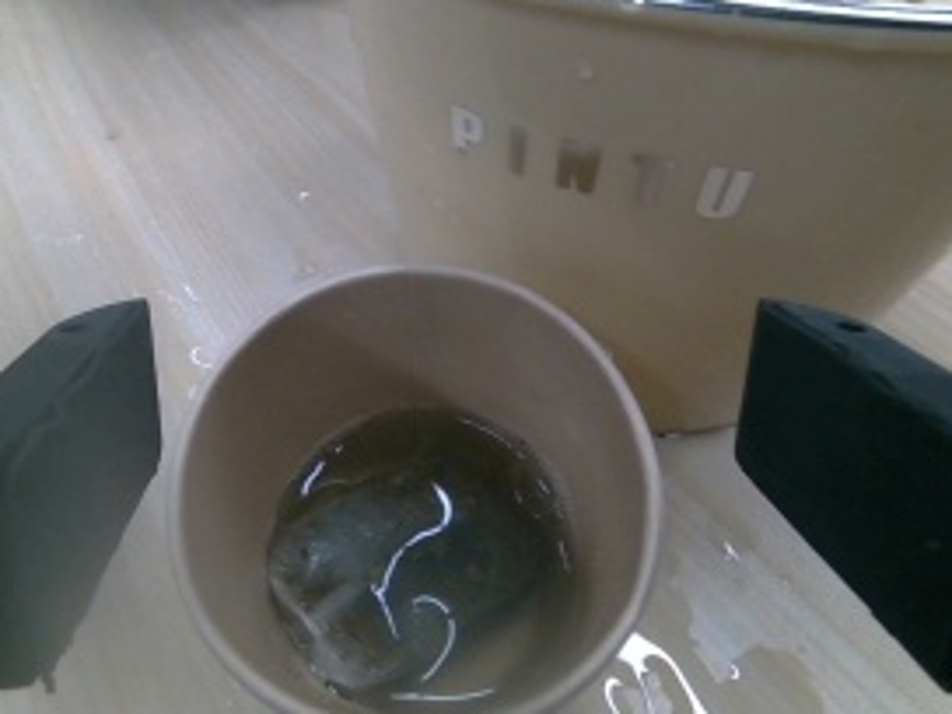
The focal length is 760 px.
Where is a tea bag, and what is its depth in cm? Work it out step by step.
Location: (411, 565)
Edges: (290, 637), (516, 449)
Apparent span = sqrt((516 - 290)**2 + (637 - 449)**2) = 294 px
True span ~ 5.7 cm
Distance = focal length * true span / apparent span = 760 * 5.7 / 294 = 14.7 cm
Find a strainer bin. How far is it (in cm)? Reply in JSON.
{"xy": [722, 99], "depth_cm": 10.6}
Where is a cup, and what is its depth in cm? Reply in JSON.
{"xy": [421, 488], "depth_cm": 15.5}
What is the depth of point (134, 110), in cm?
29.3
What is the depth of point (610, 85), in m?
0.111
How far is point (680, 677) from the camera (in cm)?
16.5
